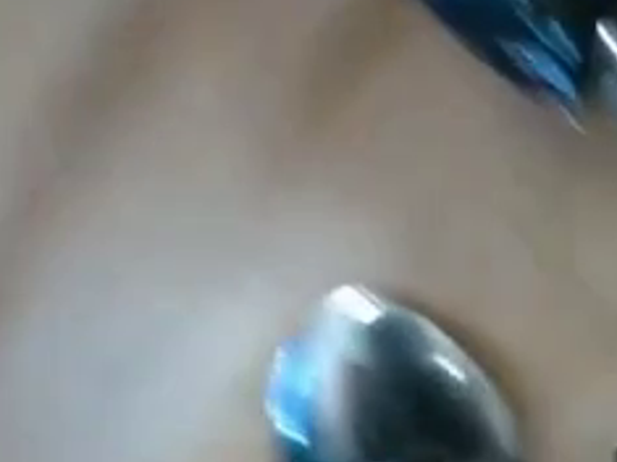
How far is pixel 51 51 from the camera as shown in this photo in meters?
0.118

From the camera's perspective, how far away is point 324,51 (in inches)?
4.43

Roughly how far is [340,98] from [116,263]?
1.68 inches

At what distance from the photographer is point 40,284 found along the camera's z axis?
5.36 inches

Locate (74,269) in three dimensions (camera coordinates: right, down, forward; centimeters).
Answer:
(-3.4, 0.6, 13.4)

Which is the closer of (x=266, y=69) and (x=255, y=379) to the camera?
(x=266, y=69)

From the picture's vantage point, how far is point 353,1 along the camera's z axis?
109 mm

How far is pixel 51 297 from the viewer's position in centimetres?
13.7

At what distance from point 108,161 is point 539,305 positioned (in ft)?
0.212

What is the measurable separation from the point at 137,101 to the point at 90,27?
10mm

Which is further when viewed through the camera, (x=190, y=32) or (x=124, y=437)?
(x=124, y=437)

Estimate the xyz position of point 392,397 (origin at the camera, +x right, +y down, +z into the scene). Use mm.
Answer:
(13, 26, 129)

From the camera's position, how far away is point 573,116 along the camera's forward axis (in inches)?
4.37

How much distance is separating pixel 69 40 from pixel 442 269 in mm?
58

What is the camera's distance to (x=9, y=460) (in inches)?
6.10

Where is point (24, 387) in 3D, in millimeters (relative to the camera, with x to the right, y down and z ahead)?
(-45, 26, 146)

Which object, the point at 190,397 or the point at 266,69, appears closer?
the point at 266,69

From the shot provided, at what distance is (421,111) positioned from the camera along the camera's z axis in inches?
4.49

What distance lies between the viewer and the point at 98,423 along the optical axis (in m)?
0.148

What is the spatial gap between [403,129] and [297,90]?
0.015 metres

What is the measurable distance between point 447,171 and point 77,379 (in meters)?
0.070
